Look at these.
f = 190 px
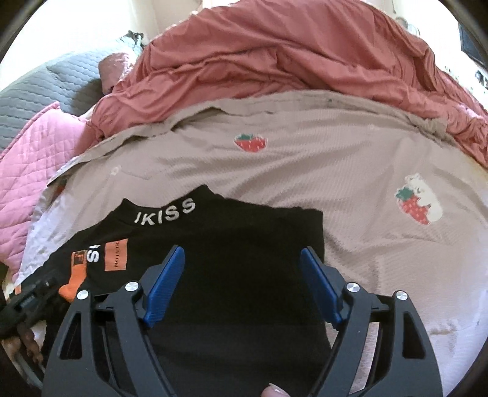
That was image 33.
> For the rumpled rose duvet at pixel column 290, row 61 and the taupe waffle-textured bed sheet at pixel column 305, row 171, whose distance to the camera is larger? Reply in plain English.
The rumpled rose duvet is the more distant one.
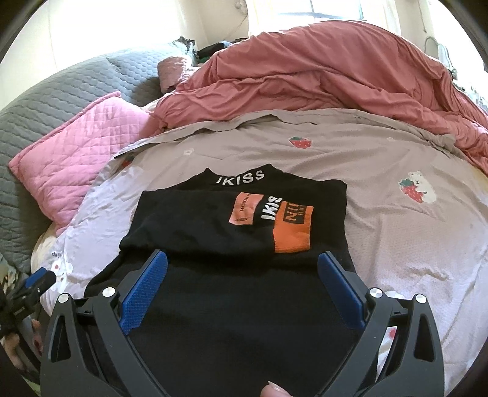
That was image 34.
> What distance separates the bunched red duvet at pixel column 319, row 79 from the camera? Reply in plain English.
The depth is 49.0 cm.
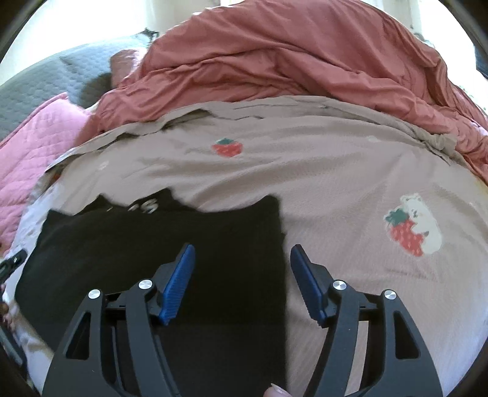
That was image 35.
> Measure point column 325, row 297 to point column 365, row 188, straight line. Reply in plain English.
Looks like 19.2 cm.
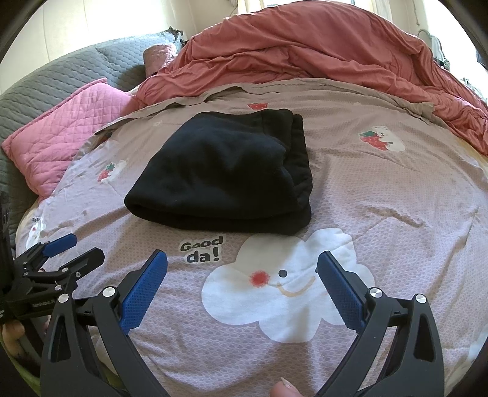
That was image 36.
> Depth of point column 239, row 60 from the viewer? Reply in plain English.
It's 51.3 cm away.
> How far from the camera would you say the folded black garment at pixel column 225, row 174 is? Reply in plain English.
About 18.6 cm from the camera.
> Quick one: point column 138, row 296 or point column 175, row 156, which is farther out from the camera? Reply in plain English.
Farther: point column 175, row 156
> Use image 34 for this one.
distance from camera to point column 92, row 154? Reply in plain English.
Estimated at 53.9 cm.
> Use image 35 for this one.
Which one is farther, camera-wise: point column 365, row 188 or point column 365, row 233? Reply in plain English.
It's point column 365, row 188.
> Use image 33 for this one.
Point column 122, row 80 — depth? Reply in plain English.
Roughly 55.3 cm from the viewpoint.
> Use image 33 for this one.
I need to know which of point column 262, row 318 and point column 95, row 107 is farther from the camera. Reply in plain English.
The more distant is point column 95, row 107.
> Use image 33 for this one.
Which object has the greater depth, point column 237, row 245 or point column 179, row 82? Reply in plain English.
It would be point column 179, row 82.
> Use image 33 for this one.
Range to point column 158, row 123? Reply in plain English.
Looks like 42.7 cm.
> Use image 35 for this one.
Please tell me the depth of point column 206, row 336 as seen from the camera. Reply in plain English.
Maybe 11.0 cm.
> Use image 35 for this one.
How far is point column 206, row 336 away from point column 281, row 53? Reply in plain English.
They're about 52.6 cm apart.
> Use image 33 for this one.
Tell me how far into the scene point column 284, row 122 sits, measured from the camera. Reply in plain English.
Its depth is about 34.5 cm.
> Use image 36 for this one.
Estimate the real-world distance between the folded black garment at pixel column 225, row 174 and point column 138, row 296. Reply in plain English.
Around 14.0 cm.
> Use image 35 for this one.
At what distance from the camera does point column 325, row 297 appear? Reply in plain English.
It's roughly 6.9 cm from the lens.
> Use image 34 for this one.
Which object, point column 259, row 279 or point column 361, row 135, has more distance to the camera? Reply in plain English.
Farther: point column 361, row 135
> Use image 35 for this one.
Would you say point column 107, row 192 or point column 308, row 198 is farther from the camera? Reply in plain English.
Probably point column 107, row 192.
